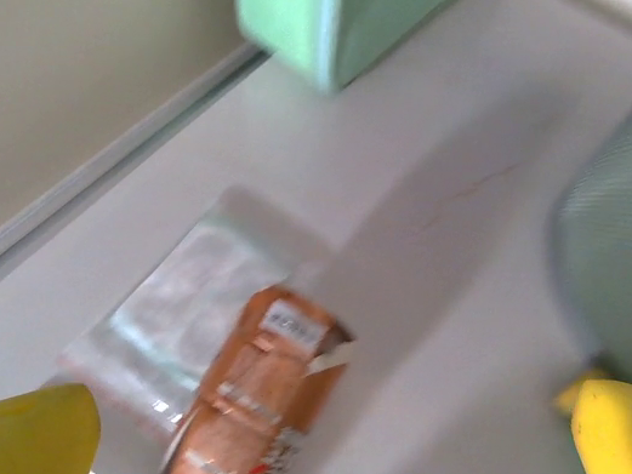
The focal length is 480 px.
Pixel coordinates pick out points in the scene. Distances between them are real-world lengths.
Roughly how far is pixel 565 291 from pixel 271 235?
0.195 m

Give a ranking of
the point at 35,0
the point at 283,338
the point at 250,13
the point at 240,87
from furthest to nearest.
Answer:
the point at 240,87, the point at 250,13, the point at 35,0, the point at 283,338

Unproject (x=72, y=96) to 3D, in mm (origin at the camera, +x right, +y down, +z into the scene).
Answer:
(-165, -95, 322)

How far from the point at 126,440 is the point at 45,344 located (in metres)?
0.072

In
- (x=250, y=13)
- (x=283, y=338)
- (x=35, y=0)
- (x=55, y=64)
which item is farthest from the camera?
(x=250, y=13)

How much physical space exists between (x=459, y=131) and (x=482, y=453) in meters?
0.226

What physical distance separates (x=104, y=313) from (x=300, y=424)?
0.135m

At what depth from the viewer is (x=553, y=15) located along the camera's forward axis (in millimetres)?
438

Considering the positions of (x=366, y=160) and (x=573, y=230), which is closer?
(x=573, y=230)

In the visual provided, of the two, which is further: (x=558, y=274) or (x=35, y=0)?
(x=558, y=274)

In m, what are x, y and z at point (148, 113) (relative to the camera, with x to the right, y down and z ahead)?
(-0.134, -0.099, 0.383)

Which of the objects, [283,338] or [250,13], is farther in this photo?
[250,13]

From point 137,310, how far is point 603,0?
0.509 m

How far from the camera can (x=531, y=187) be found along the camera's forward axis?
0.344 metres

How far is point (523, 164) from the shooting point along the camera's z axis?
13.91 inches

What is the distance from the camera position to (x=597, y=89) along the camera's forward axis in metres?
0.398

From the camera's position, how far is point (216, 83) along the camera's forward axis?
0.379 m

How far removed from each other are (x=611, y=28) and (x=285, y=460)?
47.4 cm

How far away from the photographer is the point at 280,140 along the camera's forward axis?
344 mm

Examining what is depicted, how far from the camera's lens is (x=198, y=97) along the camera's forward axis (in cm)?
37.1

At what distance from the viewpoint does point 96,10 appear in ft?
0.972

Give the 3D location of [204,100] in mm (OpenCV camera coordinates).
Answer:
(-87, -107, 372)

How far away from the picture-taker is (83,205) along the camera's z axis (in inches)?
12.55
